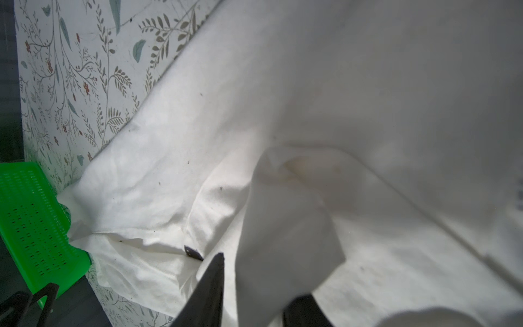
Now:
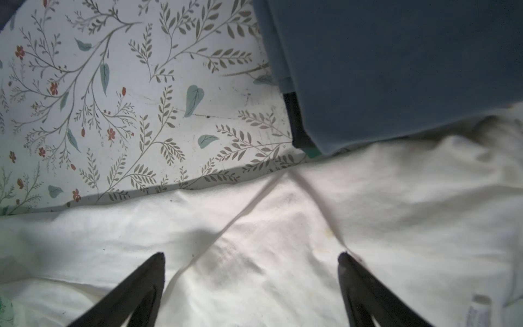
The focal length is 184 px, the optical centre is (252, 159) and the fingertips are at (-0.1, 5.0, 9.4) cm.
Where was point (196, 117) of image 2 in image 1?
[124, 28]
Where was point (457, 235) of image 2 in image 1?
out of view
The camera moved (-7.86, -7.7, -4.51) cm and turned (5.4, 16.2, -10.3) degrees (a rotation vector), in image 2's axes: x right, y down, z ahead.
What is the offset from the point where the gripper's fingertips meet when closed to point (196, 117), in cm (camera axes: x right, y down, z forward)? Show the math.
Same point in image 1: (124, 28)
Lens distortion: small
With the camera's turn undone = (124, 28) rotated by (-5.4, -16.2, 10.3) degrees = (74, -5)
Shift in x = 74 − 196 = -122 px
Pixels from centre = 74 − 252 = -178 px
Depth = (focal length × move right − pixels from centre × move ahead) / shift = (184 × (-7.86) − (-178) × (-4.51)) / (-122) = (-1446.24 − 802.78) / (-122) = -2249.02 / (-122) = 18.4 cm
Right of the camera ≈ -5.6 cm
Down from the camera ≈ -3.9 cm
Offset = (right, down, depth) − fingertips = (-5.6, -3.9, 18.4) − (-0.1, 5.0, 9.4) = (-5.5, -8.9, 9.0) cm
Between the fingers? no
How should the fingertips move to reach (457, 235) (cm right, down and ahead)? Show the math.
Same point in image 1: out of view, so can't triangulate
Depth by eye ≈ 11.3 cm
Right of the camera ≈ 12.7 cm
Down from the camera ≈ 4.4 cm
Offset = (right, down, depth) − fingertips = (12.7, 4.4, 11.3) − (-0.1, 5.0, 9.4) = (12.8, -0.6, 1.9) cm
Between the fingers? no
